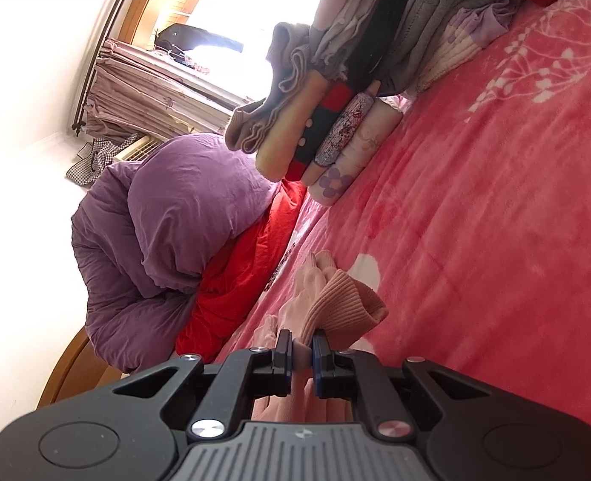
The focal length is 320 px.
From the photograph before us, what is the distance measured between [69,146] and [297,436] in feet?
9.65

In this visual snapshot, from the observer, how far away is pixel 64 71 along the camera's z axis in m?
1.69

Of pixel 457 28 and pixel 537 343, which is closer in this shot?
pixel 537 343

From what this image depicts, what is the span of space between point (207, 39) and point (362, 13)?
2.66 m

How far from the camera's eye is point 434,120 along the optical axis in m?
0.30

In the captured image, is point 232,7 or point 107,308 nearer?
point 107,308

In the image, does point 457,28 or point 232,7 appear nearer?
point 457,28

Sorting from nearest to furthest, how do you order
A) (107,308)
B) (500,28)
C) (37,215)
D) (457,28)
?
1. (500,28)
2. (457,28)
3. (107,308)
4. (37,215)

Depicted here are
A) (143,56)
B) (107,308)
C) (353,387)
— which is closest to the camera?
(353,387)

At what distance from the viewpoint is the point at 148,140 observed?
2138mm

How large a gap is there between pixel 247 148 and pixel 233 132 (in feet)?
0.12

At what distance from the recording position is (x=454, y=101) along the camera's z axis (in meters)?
0.28

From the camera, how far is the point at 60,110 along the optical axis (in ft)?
6.33

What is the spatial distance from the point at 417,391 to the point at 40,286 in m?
1.88

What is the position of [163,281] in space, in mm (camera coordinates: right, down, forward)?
(-346, 104, 779)

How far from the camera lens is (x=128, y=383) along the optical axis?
6.7 centimetres

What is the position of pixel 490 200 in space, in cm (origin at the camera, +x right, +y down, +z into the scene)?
(12.2, -2.7, 17.2)

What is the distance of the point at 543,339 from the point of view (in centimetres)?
9.7

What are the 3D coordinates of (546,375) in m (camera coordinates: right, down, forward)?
(0.099, 0.051, 0.087)

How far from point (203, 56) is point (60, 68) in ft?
4.08

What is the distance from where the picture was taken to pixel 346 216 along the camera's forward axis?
40.6 cm

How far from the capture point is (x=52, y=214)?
1.63m

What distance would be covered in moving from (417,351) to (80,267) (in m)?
1.03
